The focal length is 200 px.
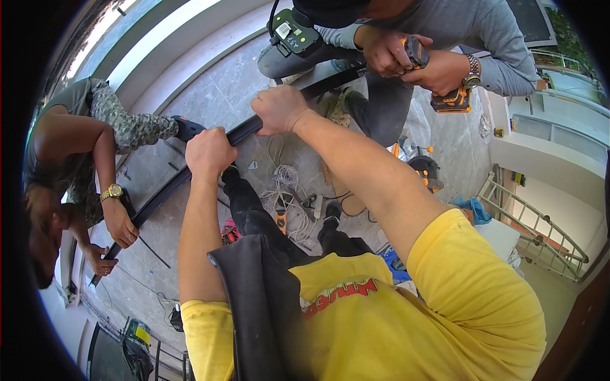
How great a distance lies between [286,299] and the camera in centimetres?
22.0

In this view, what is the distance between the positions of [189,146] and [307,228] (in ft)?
3.16

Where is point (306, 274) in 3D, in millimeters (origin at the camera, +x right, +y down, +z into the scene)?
(-37, 200, 456)

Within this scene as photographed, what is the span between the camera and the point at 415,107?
1162 mm

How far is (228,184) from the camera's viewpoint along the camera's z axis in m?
0.87

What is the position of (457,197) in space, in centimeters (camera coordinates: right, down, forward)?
(143.9, 3.6, 170.3)

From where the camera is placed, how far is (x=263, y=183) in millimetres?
1029

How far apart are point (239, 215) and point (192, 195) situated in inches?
17.71

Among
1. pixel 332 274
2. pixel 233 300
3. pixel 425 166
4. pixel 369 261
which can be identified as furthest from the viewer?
pixel 425 166

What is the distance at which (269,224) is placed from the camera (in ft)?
2.20

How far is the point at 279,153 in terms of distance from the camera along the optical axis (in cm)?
100.9

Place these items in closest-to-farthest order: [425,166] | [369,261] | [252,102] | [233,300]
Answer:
[233,300], [252,102], [369,261], [425,166]

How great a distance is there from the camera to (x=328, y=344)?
0.571 feet

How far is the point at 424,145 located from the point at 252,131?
4.397ft

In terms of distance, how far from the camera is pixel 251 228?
24.02 inches

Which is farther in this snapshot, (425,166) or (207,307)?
(425,166)

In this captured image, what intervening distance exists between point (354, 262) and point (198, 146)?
0.49m

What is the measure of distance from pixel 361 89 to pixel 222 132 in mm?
941

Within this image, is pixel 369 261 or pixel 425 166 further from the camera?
pixel 425 166

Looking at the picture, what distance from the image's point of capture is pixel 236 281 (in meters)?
0.20

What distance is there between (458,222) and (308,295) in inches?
11.87

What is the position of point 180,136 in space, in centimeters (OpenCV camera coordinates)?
(-67.2, -27.3, 72.2)

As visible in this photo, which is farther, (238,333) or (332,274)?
(332,274)
